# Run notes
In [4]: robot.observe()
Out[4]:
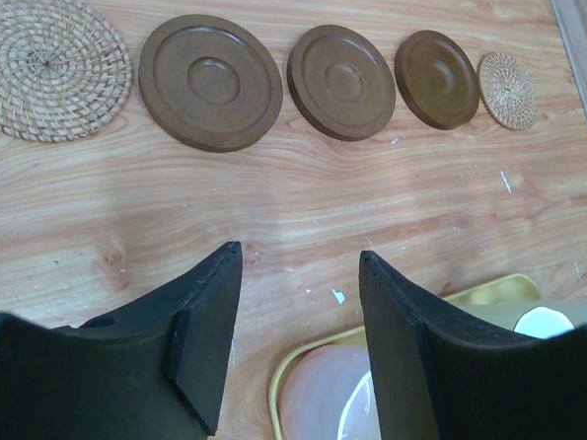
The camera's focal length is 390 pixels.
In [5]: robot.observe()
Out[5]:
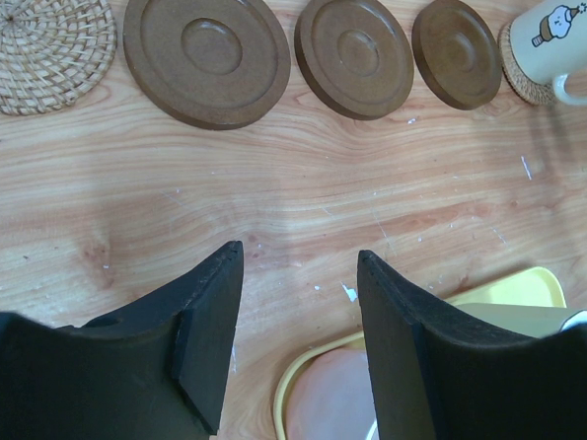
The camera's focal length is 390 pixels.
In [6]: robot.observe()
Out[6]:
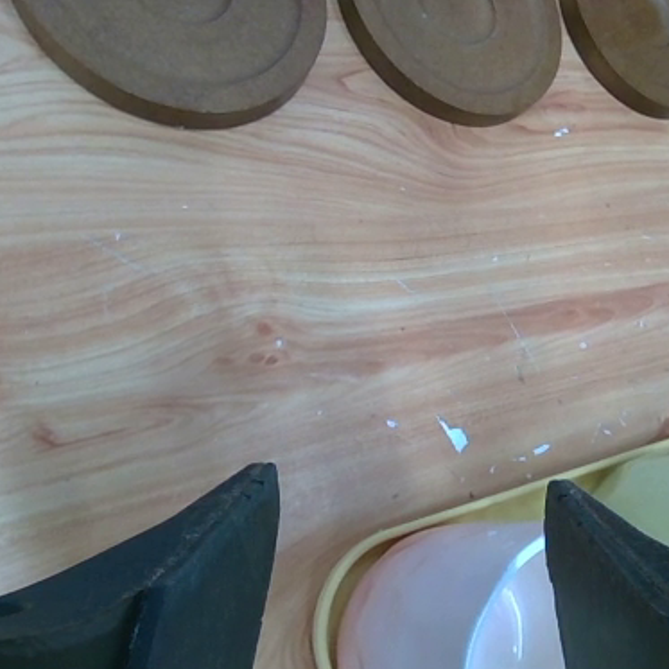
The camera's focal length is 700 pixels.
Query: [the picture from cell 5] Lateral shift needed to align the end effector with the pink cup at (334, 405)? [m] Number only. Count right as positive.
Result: +0.019
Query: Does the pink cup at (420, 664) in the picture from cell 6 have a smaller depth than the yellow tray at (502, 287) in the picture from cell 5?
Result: Yes
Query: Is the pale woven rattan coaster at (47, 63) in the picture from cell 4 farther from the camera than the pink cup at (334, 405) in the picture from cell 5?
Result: Yes
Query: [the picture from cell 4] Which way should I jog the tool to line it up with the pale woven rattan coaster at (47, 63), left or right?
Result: left
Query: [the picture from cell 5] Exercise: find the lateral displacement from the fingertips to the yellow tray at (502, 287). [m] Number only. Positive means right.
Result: +0.182
